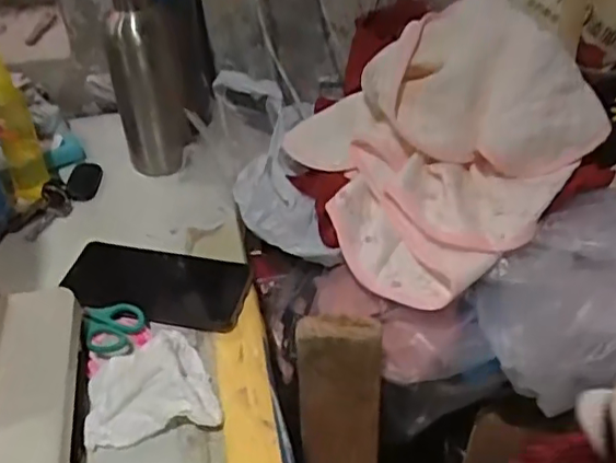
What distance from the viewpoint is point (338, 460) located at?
2.052ft

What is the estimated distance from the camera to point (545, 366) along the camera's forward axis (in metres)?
0.57

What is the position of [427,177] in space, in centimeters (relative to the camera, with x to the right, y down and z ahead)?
(12.9, -5.8, 70.5)

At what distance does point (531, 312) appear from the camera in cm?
60.9

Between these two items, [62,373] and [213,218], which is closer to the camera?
[62,373]

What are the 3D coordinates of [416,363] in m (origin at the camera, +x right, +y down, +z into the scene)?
(0.103, 0.126, 0.608)

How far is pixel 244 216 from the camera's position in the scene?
0.67 m

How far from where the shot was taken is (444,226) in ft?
2.20

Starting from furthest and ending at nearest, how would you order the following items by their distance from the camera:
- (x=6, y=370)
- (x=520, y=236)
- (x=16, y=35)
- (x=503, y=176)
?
(x=16, y=35) → (x=503, y=176) → (x=520, y=236) → (x=6, y=370)

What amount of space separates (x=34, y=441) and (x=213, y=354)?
0.518 feet

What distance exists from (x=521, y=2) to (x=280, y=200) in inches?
15.63

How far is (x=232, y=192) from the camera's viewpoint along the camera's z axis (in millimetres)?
680

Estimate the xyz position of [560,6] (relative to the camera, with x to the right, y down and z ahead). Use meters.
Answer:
(0.315, -0.281, 0.832)

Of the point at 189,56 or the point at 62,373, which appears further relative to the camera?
the point at 189,56

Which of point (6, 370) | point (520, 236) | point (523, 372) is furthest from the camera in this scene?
point (520, 236)

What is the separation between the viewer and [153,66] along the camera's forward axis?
25.57 inches

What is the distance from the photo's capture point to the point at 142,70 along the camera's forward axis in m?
0.65

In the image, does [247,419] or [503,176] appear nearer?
[247,419]

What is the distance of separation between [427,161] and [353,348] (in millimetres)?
247

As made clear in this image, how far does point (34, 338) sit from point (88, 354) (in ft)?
0.15

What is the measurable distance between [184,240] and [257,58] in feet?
1.00

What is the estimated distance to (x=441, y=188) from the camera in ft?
2.31

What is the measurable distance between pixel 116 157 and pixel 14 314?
0.30 m
